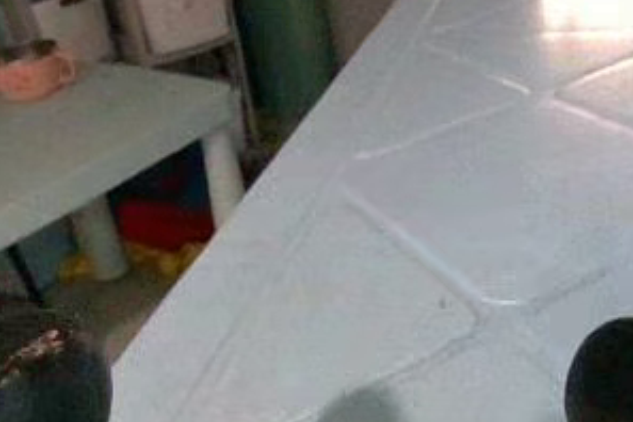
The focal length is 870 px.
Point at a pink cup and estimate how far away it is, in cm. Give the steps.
Pixel: (33, 71)
Opposite edges: (21, 47), (35, 99)
Size in the image = √((35 − 21)² + (99 − 47)²) = 54 px
True size ≈ 7.5 cm
Distance = focal length × true size ÷ size in the image = 870 × 7.5 ÷ 54 = 120.8 cm
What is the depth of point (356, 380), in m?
0.207
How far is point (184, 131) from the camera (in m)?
1.118
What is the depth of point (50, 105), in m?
1.197
